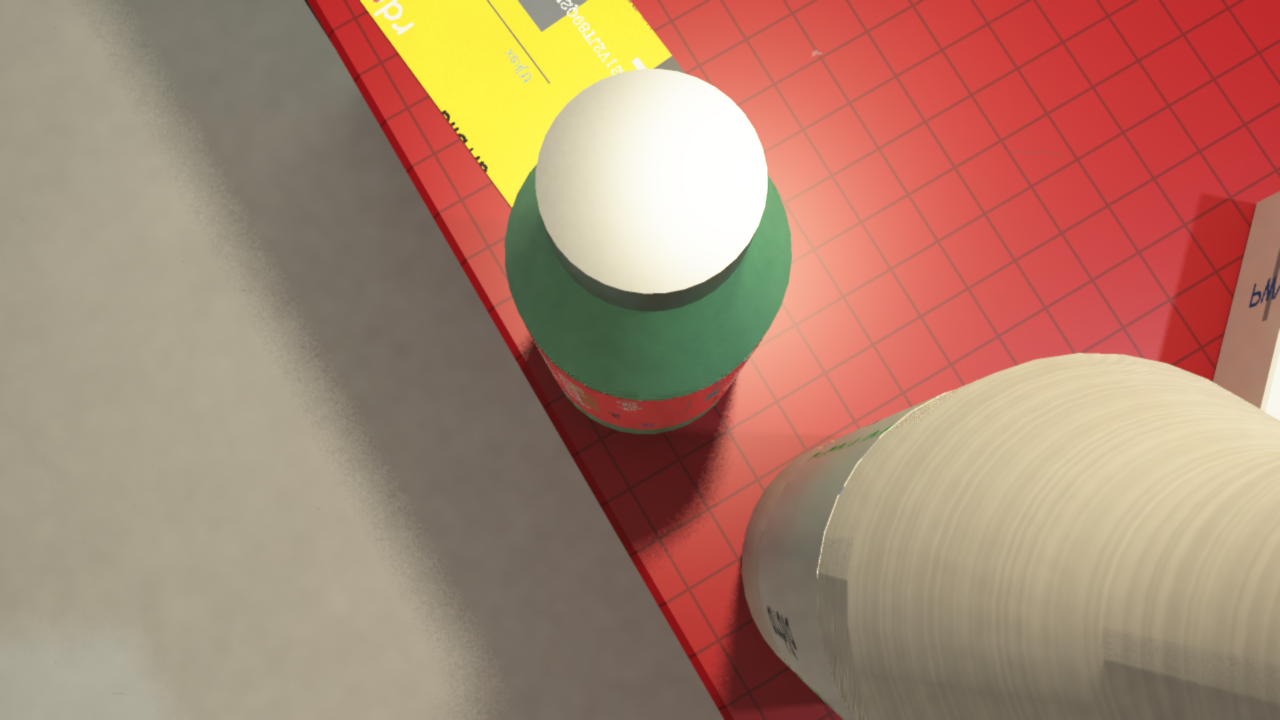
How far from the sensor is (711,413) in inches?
10.89

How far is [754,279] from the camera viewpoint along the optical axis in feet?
0.575

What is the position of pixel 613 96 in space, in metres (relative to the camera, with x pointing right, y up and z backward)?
(-0.003, 0.034, -0.153)

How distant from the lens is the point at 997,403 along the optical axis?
130 mm

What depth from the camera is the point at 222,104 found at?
0.942 meters

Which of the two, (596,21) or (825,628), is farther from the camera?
(596,21)

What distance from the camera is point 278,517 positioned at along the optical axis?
0.897 metres

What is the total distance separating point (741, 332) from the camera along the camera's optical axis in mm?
182

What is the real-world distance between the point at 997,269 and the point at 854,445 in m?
0.120

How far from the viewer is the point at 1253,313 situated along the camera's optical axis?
267mm

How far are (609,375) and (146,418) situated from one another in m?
0.817

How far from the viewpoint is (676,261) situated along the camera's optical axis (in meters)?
0.150

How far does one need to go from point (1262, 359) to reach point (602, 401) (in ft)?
0.491

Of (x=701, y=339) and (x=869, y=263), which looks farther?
(x=869, y=263)

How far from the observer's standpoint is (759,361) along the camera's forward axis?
0.278 metres

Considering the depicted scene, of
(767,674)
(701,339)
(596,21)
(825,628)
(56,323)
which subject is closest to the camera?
(825,628)

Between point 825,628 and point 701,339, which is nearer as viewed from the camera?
point 825,628

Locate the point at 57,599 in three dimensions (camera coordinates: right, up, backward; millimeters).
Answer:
(-442, -182, -888)

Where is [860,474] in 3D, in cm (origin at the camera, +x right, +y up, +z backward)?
(2.9, -1.5, -15.3)

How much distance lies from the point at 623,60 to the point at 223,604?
0.725 metres

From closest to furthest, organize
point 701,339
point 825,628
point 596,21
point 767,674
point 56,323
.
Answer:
point 825,628 → point 701,339 → point 767,674 → point 596,21 → point 56,323

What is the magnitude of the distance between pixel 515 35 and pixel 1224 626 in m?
0.242

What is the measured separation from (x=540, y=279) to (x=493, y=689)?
0.757m
